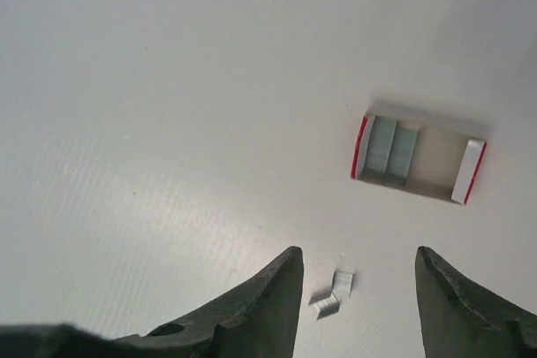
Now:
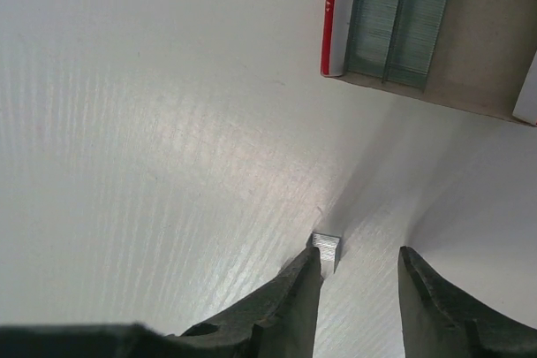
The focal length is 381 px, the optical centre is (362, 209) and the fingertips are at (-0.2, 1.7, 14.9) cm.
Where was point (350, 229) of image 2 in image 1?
[361, 268]
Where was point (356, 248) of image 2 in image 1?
[366, 281]
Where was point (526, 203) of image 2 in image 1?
[463, 249]
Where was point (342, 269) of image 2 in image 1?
[355, 296]
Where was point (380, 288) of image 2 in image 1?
[380, 309]
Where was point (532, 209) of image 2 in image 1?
[466, 252]
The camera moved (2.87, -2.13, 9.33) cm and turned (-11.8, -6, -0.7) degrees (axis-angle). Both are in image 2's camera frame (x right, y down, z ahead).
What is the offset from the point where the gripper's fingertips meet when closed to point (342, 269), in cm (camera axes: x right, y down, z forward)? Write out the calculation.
Same point in image 1: (355, 296)
Lens distortion: small
Corrected for the turn = (355, 296) rotated by (11.8, 6, 0.7) degrees = (394, 216)
Parallax in y = 216 − 269 = -53 px
Pixels from centre = 216 − 209 = 7 px
Depth = (focal length × move down − pixels from centre × move ahead) / parallax = (381 × (-2.13) − 7 × 9.33) / (-53) = (-811.53 − 65.31) / (-53) = -876.84 / (-53) = 16.5 cm
Right of the camera = (x − centre x) × depth / focal length = (342 − 362) × 16.5 / 381 = -0.9 cm
Down from the camera = (y − centre y) × depth / focal length = (269 − 209) × 16.5 / 381 = 2.6 cm
From the fingertips = (right, down, depth) − fingertips = (-0.9, 2.6, 16.5) − (-0.2, 1.7, 14.9) = (-0.7, 0.9, 1.6) cm
Between the fingers? maybe
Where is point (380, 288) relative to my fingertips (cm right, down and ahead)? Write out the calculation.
Same point in image 1: (380, 309)
Lens distortion: small
Corrected for the turn = (380, 309) rotated by (11.8, 6, 0.7) degrees = (419, 229)
Parallax in y = 229 − 288 = -59 px
Pixels from centre = 229 − 209 = 20 px
Depth = (focal length × move down − pixels from centre × move ahead) / parallax = (381 × (-2.13) − 20 × 9.33) / (-59) = (-811.53 − 186.6) / (-59) = -998.13 / (-59) = 16.9 cm
Right of the camera = (x − centre x) × depth / focal length = (380 − 362) × 16.9 / 381 = 0.8 cm
Down from the camera = (y − centre y) × depth / focal length = (288 − 209) × 16.9 / 381 = 3.5 cm
From the fingertips = (right, down, depth) − fingertips = (0.8, 3.5, 16.9) − (-0.2, 1.7, 14.9) = (1.0, 1.8, 2.0) cm
Between the fingers? no
